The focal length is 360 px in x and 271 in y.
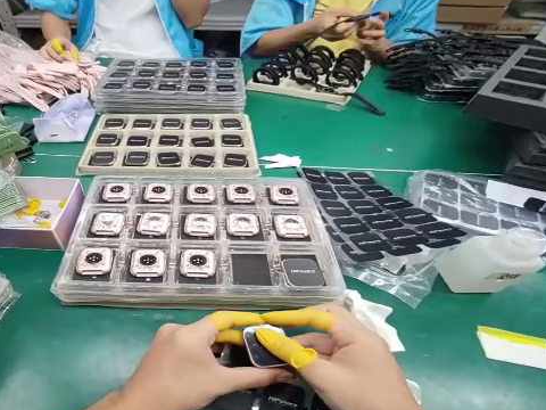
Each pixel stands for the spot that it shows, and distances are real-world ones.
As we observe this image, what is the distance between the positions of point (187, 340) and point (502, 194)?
52.1 cm

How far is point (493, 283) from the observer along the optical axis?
17.86 inches

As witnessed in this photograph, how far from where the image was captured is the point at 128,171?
1.778 feet

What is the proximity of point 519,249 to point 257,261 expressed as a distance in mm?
254

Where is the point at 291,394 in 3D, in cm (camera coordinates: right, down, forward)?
(1.5, 22.9, 33.6)

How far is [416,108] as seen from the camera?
0.88m

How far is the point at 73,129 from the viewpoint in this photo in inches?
23.70

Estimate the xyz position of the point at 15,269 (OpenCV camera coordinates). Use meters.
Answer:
(-0.319, 0.107, 0.384)

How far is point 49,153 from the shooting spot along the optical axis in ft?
1.90

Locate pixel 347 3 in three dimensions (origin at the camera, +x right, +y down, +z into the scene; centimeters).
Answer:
(17.1, -67.5, 104.7)

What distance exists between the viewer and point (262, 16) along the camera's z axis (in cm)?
106.2

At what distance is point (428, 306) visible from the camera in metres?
0.46

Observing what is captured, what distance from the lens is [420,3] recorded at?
3.569ft

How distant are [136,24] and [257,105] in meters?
0.57

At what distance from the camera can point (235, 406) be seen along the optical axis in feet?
1.04

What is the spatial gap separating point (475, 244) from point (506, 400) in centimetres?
19.2
